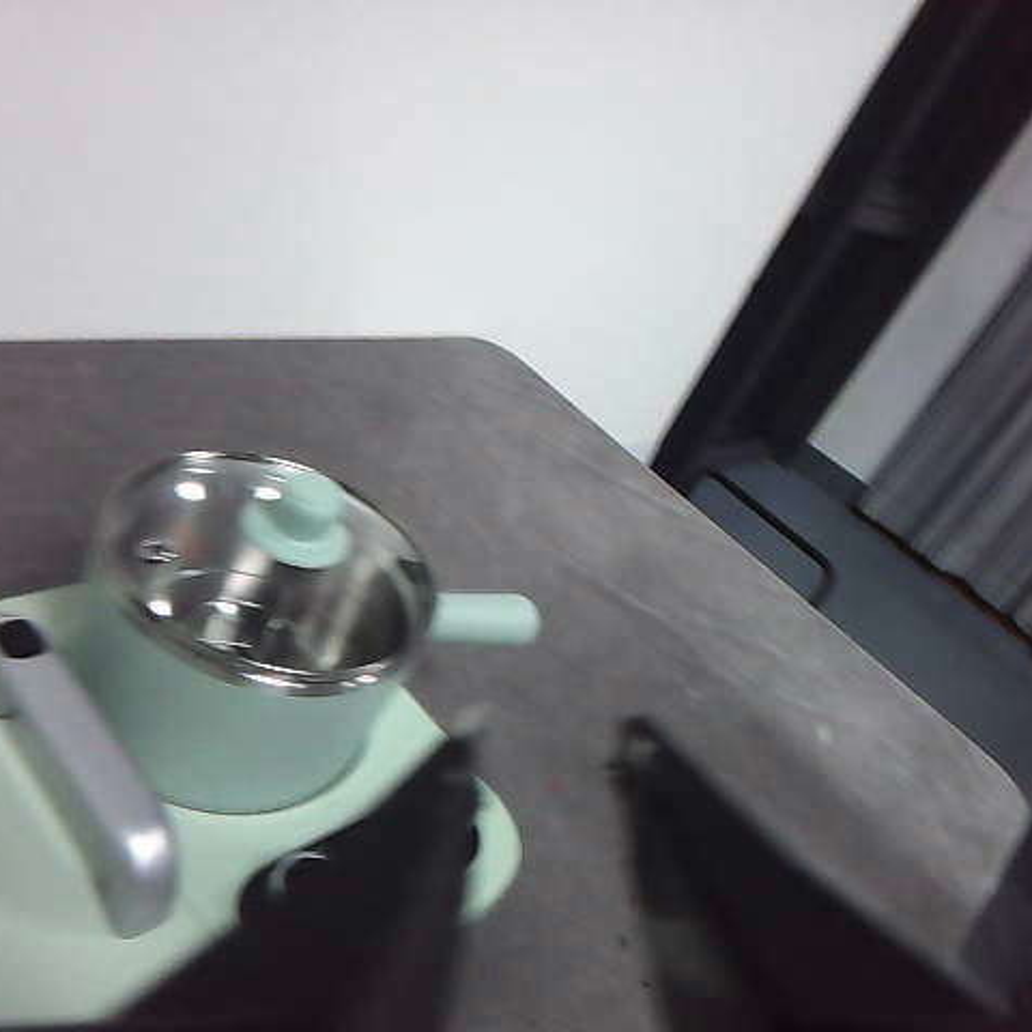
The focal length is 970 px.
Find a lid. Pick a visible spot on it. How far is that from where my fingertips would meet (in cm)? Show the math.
Where the fingertips would meet: at (559, 751), depth: about 12.3 cm
Lid: at (246, 560), depth: about 45.8 cm
Ahead = object depth - fingertip depth = 45.8 - 12.3 = 33.5 cm
Right of the fingertips: about -14.4 cm
Down from the fingertips: about -0.9 cm
Total distance = sqrt(ahead^2 + right^2 + down^2) = sqrt(33.5^2 + (-14.4)^2 + (-0.9)^2) = 36.5 cm
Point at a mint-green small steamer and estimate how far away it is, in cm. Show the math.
Position in the image: (261, 611)
Opposite edges: (173, 456), (368, 731)
Apparent size = sqrt((368 - 173)^2 + (731 - 456)^2) = 337 px
Real size: about 16.5 cm
Distance from the camera = focal length * real size / apparent size = 970 * 16.5 / 337 = 47.5 cm
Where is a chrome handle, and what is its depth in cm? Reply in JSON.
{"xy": [112, 815], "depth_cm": 34.9}
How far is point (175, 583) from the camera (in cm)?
43.6
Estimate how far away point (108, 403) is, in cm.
74.2
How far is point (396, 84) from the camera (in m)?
0.857
